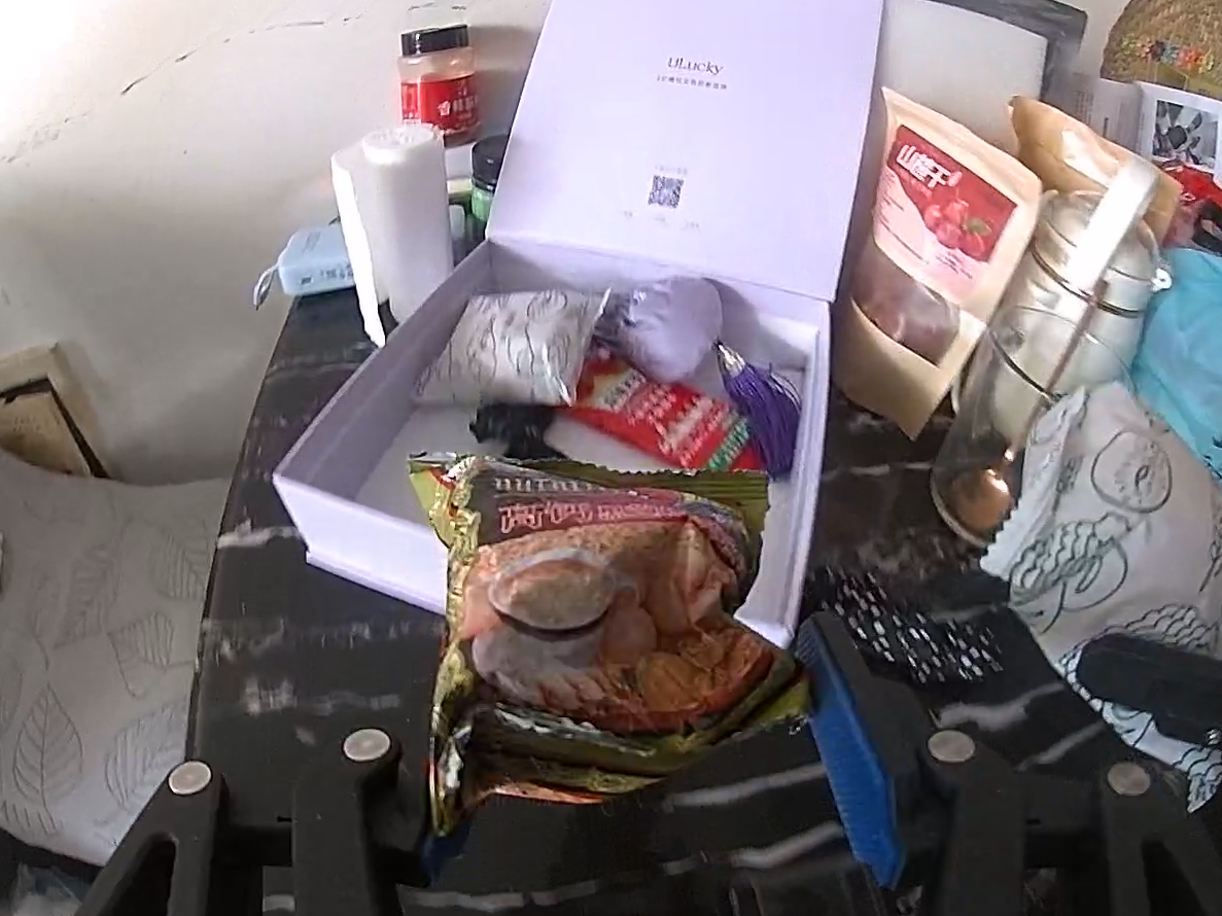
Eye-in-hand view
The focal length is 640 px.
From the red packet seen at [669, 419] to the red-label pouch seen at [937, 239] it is 20.2 centimetres.
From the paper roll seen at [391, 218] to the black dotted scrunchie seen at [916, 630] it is 41.6 centimetres.
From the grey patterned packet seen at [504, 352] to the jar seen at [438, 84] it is 33.7 centimetres.
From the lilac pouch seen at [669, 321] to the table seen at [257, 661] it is 31.7 centimetres.
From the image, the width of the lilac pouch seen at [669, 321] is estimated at 6.4 centimetres.
